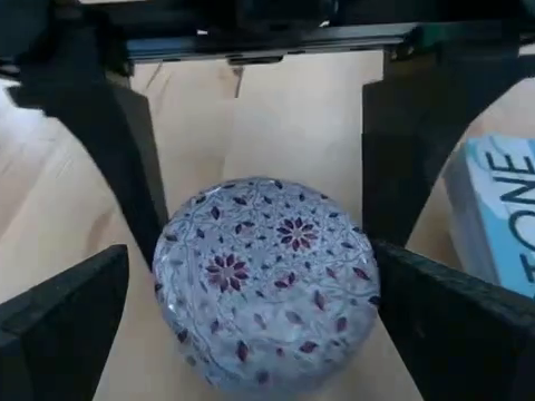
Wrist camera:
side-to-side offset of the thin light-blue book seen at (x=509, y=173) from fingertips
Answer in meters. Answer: It's 0.091 m to the right.
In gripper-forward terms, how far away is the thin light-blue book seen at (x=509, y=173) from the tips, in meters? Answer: 0.023 m.
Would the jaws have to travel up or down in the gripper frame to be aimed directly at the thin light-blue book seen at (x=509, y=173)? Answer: You'd move up.
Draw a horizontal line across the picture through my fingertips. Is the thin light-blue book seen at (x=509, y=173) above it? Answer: Yes.
